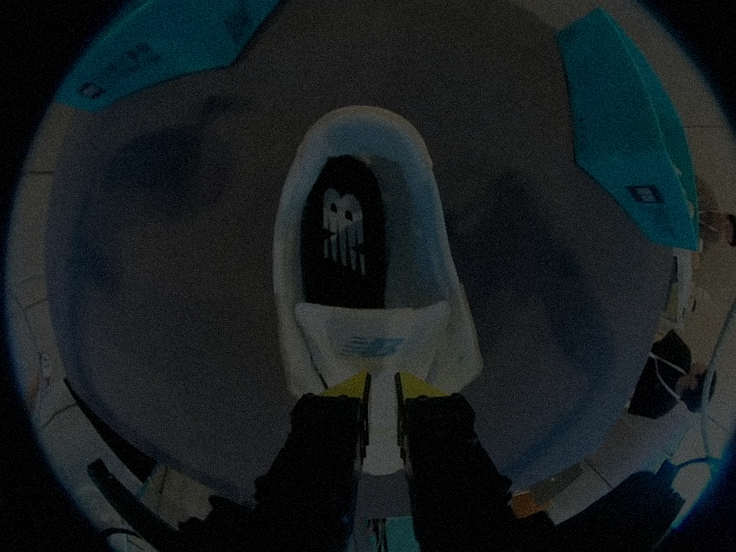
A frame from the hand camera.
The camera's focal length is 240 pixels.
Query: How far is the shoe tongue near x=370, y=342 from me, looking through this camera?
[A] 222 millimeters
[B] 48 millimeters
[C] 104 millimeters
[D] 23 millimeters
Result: [C] 104 millimeters
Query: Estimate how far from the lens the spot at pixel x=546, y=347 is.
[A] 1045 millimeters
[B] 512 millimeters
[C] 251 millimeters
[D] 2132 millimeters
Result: [C] 251 millimeters
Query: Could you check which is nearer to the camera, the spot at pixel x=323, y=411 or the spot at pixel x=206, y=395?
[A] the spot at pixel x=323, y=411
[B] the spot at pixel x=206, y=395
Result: [A] the spot at pixel x=323, y=411
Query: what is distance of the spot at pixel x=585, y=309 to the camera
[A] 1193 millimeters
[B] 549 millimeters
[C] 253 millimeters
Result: [C] 253 millimeters
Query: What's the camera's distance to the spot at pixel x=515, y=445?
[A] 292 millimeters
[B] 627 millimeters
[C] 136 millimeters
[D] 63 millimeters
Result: [A] 292 millimeters
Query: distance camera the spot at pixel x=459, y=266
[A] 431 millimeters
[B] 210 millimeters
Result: [B] 210 millimeters
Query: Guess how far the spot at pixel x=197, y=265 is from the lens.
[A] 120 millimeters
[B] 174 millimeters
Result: [B] 174 millimeters
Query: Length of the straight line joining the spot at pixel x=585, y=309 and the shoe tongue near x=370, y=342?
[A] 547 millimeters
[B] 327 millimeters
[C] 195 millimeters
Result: [B] 327 millimeters
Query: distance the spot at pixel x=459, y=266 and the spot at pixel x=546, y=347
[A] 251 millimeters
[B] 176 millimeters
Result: [B] 176 millimeters
